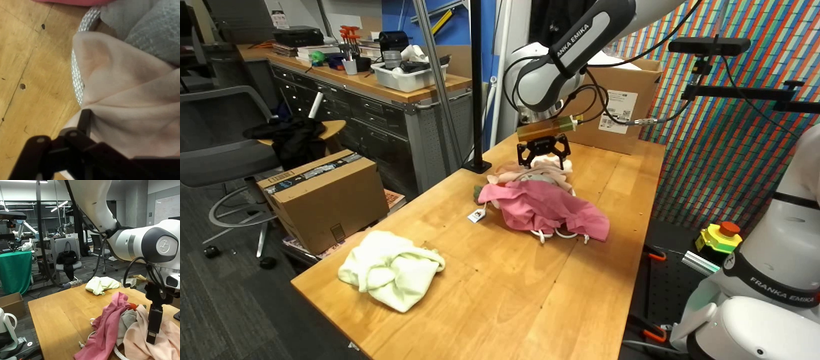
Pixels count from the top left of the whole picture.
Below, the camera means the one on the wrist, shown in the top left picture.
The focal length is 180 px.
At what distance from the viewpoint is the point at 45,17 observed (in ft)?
0.777

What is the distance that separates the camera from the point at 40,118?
0.277 m

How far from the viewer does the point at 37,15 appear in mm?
240

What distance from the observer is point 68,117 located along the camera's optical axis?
0.852 ft

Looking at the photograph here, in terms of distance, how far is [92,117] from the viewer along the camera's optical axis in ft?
0.517

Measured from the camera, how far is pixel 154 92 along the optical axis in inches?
5.54

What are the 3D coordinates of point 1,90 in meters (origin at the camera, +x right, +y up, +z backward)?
(-0.132, -0.001, -0.288)

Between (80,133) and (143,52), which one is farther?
(143,52)

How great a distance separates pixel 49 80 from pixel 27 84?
0.036m

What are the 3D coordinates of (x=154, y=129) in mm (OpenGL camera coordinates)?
(53, -32, -147)

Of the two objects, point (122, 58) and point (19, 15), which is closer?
point (122, 58)

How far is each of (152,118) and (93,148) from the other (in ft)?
0.217

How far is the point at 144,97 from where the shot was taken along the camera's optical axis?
0.144 metres

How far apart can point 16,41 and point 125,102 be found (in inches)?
7.32

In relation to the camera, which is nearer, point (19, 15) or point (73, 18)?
point (73, 18)

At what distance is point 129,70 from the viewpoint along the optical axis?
0.495ft

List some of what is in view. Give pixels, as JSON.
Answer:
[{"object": "braided white cord", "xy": [75, 75]}]

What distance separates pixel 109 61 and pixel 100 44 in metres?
0.016
